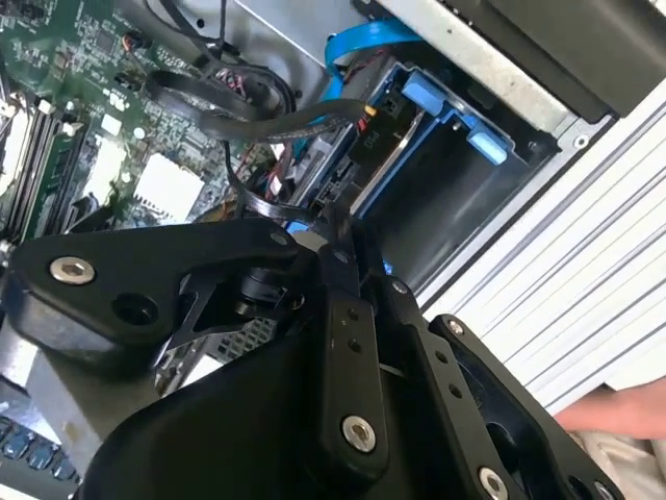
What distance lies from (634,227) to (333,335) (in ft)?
1.092

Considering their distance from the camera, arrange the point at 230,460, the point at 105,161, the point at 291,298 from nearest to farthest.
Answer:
the point at 230,460 → the point at 291,298 → the point at 105,161

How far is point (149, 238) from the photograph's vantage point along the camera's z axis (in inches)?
3.46

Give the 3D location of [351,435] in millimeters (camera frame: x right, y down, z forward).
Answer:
(3, 29, 64)

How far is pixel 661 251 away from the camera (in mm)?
324

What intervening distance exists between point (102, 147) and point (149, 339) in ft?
1.031

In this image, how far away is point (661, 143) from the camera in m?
0.288

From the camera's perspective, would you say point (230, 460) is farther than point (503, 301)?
No

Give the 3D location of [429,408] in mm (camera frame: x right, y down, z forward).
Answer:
(19, 31, 80)

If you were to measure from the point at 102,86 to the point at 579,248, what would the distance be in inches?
15.44

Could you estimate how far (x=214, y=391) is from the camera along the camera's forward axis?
0.070 m

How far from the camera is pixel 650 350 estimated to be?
376mm

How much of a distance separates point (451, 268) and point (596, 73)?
8.7cm

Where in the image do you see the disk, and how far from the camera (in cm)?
[390,146], 17.2 cm

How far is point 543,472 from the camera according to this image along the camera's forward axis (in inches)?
3.22

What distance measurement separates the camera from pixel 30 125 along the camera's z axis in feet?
1.044

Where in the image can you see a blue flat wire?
[359, 47]

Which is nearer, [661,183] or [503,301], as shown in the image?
[661,183]

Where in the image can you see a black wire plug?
[372, 124]

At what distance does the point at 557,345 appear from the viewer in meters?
0.381
